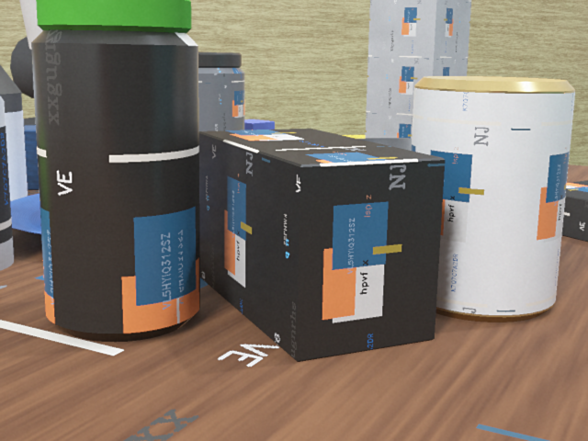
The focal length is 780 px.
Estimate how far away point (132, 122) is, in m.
0.304
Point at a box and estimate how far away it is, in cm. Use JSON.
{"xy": [322, 237], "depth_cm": 30.2}
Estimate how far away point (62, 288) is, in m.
0.322
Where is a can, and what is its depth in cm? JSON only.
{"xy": [497, 190], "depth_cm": 34.2}
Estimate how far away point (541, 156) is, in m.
0.342
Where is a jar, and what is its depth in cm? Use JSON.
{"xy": [118, 165], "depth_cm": 30.6}
